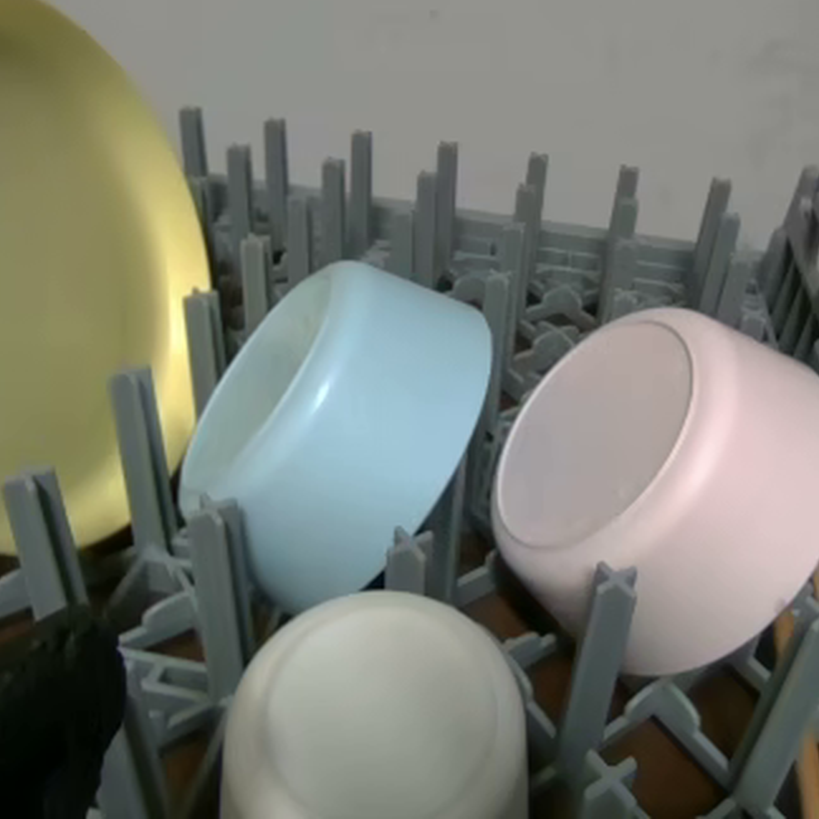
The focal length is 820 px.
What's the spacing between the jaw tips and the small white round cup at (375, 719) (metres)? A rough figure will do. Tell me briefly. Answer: Around 0.07m, I'd say.
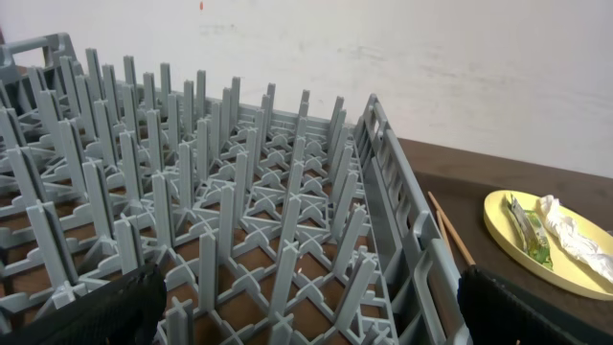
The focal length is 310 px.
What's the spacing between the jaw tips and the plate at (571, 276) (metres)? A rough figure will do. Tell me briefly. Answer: Around 0.42m, I'd say.
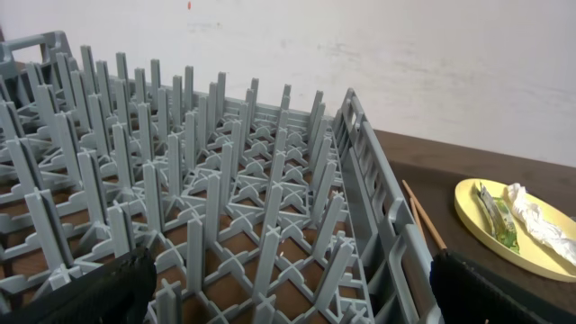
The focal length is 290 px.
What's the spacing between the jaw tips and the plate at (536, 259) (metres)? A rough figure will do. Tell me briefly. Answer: Around 0.42m, I'd say.
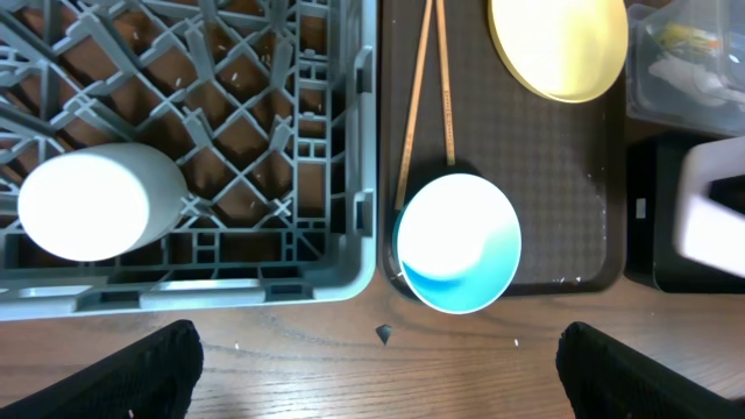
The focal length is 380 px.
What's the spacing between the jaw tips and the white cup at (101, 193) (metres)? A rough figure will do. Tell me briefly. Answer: Around 0.18m, I'd say.
